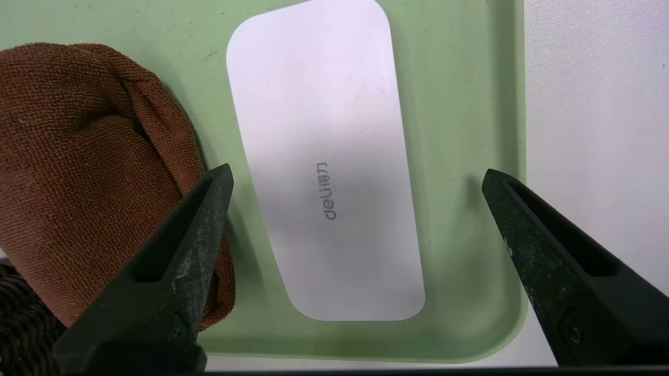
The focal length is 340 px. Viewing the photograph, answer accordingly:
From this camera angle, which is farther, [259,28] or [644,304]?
[259,28]

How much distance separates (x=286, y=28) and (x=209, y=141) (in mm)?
73

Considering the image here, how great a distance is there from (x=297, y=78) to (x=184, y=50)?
0.070 meters

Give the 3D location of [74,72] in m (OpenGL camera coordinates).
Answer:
(-0.095, 0.043, -0.121)

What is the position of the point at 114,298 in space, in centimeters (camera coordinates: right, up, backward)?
(-4.5, -2.2, -6.8)

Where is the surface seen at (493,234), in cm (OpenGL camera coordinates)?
(6.9, -1.9, -14.6)

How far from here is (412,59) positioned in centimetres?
13.1

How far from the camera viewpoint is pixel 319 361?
0.192 metres

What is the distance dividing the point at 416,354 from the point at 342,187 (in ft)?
0.357

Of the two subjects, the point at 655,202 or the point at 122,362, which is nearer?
the point at 122,362

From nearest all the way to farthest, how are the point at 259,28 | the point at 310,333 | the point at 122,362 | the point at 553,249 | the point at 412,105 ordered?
the point at 122,362
the point at 553,249
the point at 259,28
the point at 412,105
the point at 310,333

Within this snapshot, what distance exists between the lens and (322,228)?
12.8 centimetres

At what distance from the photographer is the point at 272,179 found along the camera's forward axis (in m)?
0.127

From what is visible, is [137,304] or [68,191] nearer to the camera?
[137,304]

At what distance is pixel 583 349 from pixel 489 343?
9.8 cm

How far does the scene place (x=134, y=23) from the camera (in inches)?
5.99

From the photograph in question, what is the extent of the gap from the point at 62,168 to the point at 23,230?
25 millimetres

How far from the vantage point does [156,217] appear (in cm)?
14.1

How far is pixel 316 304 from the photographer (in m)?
0.146

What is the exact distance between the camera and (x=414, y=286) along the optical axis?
5.18 inches

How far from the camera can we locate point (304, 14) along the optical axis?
111 millimetres

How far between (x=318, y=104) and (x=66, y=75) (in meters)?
0.092

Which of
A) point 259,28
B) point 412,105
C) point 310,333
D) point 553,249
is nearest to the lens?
point 553,249
